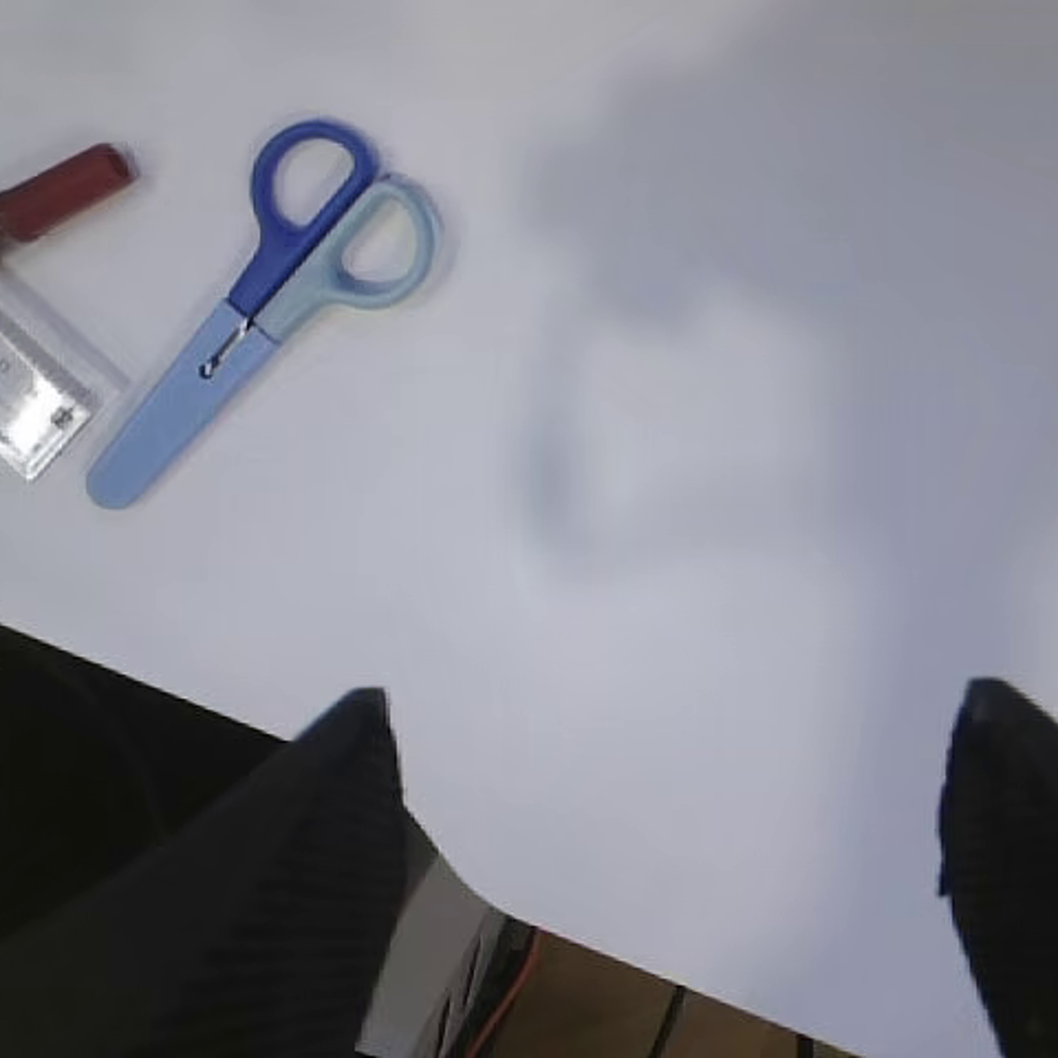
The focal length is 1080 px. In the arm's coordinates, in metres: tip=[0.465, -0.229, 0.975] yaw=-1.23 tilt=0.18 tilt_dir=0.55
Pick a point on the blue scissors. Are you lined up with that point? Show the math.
Blue scissors: pixel (298, 274)
Where the gripper would land: (677, 417)
Error right in the image ~ -0.100 m
Error up in the image ~ 0.038 m
Image right, in the arm's axes = (cos(yaw), sin(yaw)) = (cos(-1.23), sin(-1.23)) = (0.334, -0.942)
Image up, in the arm's axes = (-sin(yaw), cos(yaw)) = (0.942, 0.334)
Move = error right * image right + error up * image up = -0.100 * (0.334, -0.942) + 0.038 * (0.942, 0.334) = (0.002, 0.107) m
Target = tip + move = (0.465, -0.229) + (0.002, 0.107) = (0.467, -0.122) m
Distance to move = sqrt(0.002**2 + 0.107**2) = 0.107 m
Lined up (within 0.02 m)? 0.107 >= 0.02, so no
